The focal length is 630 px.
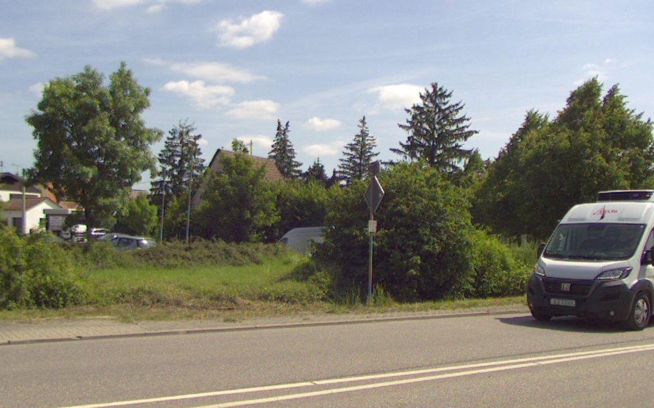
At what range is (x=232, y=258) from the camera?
30.2m

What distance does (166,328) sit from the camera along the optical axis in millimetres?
9724

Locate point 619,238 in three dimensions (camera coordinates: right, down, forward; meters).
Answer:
(6.30, 0.75, 14.46)

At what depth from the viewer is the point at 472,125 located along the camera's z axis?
6733cm

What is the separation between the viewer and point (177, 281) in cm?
1883

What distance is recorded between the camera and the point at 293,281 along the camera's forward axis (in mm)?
19532

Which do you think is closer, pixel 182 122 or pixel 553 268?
pixel 553 268

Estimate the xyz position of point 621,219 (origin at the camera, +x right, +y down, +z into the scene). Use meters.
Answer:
(5.97, 0.34, 13.66)

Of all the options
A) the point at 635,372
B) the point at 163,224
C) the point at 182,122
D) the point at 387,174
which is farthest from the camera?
the point at 182,122

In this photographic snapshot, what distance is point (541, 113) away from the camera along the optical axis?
41.1 metres

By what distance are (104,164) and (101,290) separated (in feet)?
41.5

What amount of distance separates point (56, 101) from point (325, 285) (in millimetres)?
12841

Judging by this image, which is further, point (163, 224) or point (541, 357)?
point (163, 224)

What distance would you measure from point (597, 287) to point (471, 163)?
50.6m

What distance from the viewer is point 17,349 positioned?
7.63m

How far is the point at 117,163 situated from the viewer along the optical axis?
992 inches

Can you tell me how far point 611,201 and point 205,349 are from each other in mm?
9821

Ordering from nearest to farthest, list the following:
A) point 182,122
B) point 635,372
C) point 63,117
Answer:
point 635,372
point 63,117
point 182,122

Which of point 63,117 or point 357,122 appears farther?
point 357,122

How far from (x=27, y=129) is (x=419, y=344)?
21.1m

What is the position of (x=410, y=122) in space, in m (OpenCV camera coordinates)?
(8.36, -7.96, 66.90)

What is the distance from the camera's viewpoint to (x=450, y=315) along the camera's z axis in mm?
12944

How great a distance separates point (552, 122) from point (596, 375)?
29.2 meters
